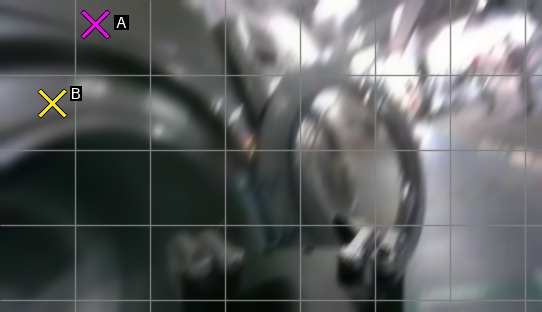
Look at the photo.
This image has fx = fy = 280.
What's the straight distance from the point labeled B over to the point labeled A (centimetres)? About 10.3 centimetres.
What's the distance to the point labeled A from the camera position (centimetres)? About 30.5 centimetres.
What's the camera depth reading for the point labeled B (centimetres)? About 26.9 centimetres.
